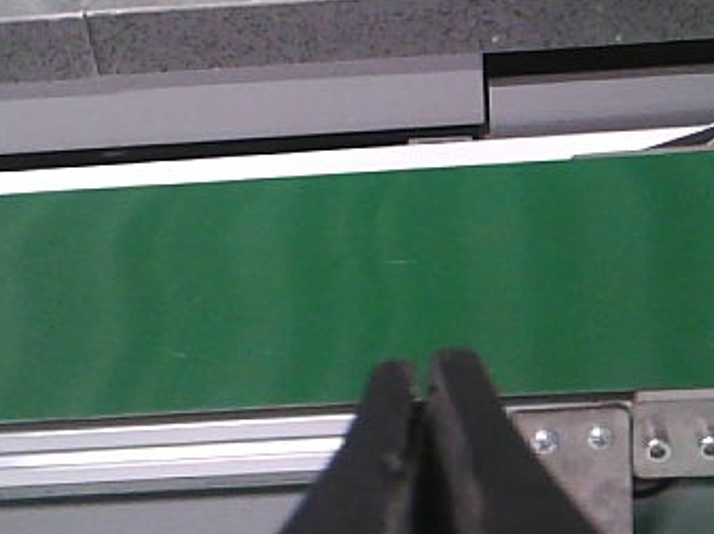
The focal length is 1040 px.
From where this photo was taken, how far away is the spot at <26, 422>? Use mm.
about 322 mm

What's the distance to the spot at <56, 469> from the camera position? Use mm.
about 324 mm

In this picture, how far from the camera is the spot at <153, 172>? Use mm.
about 630 mm

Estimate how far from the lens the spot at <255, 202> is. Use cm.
about 42.3 cm

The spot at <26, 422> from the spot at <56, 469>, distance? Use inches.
about 0.6 in

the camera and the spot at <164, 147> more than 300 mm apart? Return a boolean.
true

